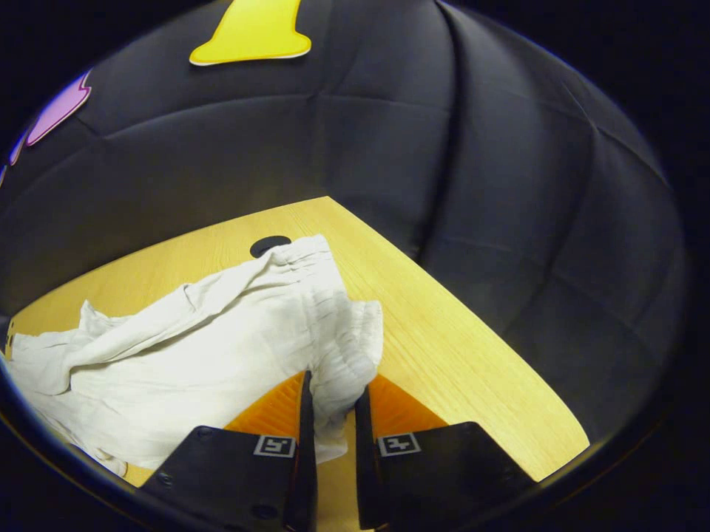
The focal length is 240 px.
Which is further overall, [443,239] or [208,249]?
[443,239]

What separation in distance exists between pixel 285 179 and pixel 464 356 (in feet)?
1.229

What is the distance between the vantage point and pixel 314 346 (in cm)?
15.6

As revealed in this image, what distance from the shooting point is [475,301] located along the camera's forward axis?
0.499m

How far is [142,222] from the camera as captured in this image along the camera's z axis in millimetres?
265

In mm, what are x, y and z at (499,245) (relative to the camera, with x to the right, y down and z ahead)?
(289, -47, 408)

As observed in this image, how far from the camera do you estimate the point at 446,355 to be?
16.5cm

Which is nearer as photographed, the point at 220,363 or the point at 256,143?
the point at 220,363

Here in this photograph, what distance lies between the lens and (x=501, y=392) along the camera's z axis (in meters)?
0.131

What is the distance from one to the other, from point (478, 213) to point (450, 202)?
0.194 ft

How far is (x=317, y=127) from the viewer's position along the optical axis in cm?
30.8

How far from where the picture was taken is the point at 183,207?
298 millimetres

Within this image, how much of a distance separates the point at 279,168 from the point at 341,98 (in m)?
0.166

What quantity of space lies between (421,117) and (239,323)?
0.430m

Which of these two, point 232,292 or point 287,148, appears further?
point 287,148

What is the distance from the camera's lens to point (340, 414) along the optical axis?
0.098 m

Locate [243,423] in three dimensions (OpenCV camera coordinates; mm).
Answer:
(-42, 71, 67)

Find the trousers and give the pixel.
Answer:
(205,354)
